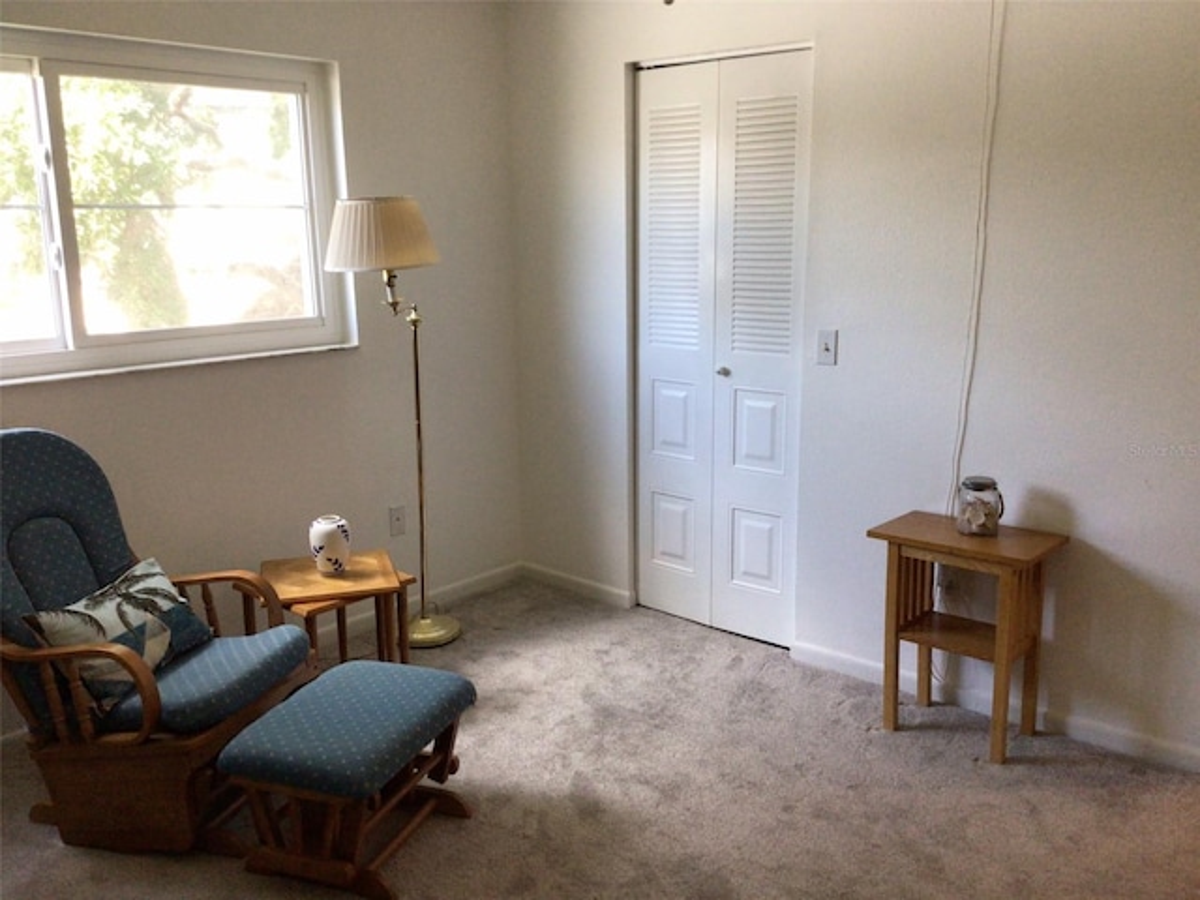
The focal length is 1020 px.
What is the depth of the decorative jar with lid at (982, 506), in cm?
289.9
